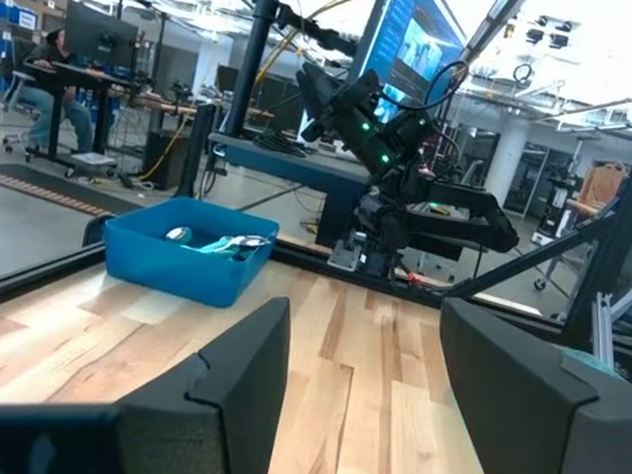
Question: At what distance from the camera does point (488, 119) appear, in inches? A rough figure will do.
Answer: About 184in.

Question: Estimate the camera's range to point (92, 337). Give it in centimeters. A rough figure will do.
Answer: Maybe 43cm.

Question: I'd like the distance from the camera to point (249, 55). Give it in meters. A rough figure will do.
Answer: Maybe 1.18m.

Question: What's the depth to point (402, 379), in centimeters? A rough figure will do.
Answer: Around 50cm.

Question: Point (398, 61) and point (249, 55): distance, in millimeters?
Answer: The distance is about 406mm.

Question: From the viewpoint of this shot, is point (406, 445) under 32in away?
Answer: yes

